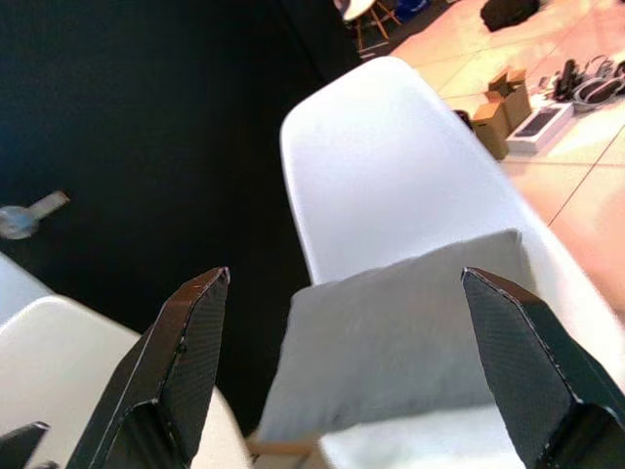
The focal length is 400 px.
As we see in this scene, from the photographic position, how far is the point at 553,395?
0.07 m

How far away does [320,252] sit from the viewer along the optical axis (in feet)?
2.44

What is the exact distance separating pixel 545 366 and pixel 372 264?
2.083 feet

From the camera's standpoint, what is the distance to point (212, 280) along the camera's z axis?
0.335 feet

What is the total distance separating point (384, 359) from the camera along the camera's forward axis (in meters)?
0.56

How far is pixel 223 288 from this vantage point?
10.9 centimetres

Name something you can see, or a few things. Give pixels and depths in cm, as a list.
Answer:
- pillow (399,337): 57.1 cm

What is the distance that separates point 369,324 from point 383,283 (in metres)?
0.08

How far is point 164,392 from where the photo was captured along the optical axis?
71 millimetres

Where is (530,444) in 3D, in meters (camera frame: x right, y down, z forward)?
(0.043, 0.042, 0.078)

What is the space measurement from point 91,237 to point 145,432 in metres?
0.90

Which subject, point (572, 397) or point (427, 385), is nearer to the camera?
point (572, 397)

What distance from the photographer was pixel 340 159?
0.69m

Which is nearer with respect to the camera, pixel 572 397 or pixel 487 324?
pixel 572 397

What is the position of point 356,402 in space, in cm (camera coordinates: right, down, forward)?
(5.9, 23.1, 53.1)

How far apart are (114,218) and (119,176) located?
3.59 inches

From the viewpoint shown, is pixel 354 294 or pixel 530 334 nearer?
pixel 530 334

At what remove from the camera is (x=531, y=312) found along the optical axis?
3.39 inches
